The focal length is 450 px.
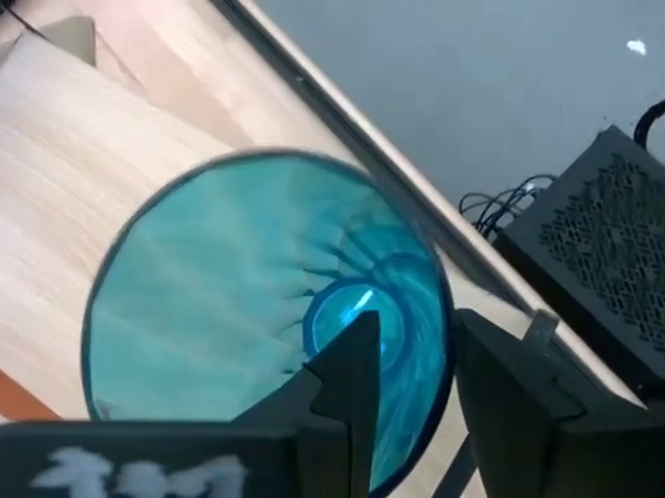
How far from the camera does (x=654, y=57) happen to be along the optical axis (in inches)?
47.80

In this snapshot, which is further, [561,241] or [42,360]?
[561,241]

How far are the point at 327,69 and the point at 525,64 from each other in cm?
59.3

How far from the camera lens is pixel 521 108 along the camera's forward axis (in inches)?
49.25

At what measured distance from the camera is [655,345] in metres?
0.593

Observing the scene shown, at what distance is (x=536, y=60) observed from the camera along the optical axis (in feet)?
4.158

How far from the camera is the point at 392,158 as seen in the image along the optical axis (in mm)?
417

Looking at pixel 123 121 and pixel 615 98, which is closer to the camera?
pixel 123 121

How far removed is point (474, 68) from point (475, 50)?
0.194ft

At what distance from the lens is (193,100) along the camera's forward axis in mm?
480

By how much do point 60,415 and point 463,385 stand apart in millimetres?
286

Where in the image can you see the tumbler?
(266, 296)

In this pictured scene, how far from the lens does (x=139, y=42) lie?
50.6 cm

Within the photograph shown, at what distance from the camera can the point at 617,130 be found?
0.652 metres

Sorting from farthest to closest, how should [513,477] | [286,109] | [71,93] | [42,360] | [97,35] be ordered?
[97,35] > [286,109] > [71,93] > [42,360] > [513,477]

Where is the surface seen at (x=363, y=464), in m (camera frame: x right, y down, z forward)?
(0.005, 0.036, 0.074)

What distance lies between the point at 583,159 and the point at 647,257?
0.174 meters

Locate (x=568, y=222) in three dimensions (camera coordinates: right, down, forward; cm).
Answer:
(35.7, -4.1, 64.4)
